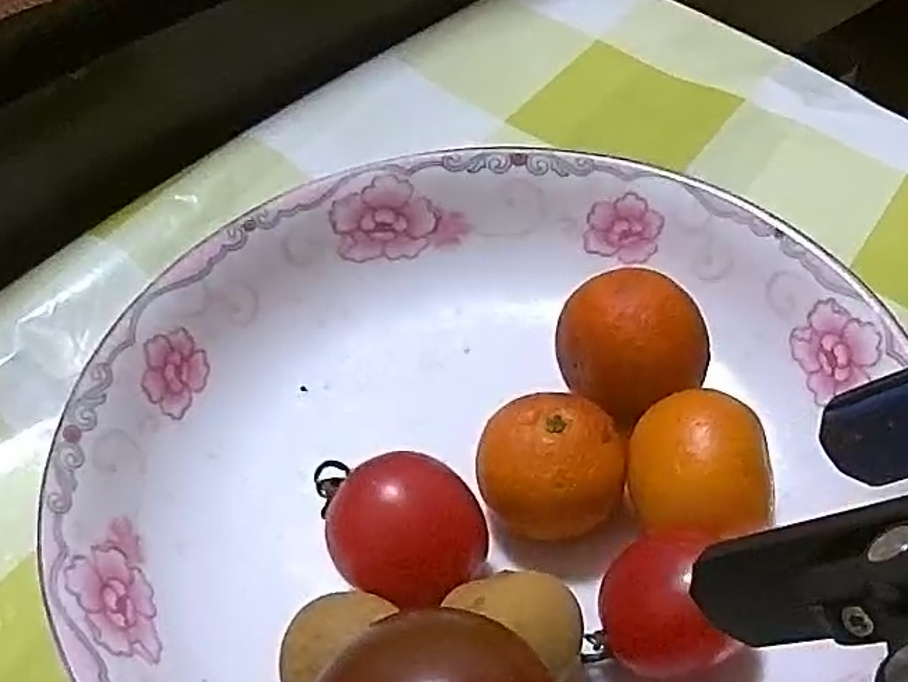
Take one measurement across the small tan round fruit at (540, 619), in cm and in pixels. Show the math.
Actual size ≈ 2.2 cm
Opposite edges: (481, 579), (582, 648)
Size in the image = √((582 - 481)² + (648 - 579)²) = 122 px
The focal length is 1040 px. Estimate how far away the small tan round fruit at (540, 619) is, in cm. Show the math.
Depth = focal length · actual size / size in the image = 1040 · 2.2 / 122 = 18.8 cm
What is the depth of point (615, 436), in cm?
20.2
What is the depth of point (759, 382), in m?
0.226
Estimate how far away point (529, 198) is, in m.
0.248
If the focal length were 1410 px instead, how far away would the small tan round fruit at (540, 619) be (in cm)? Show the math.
Depth = focal length · actual size / size in the image = 1410 · 2.2 / 122 = 25.4 cm
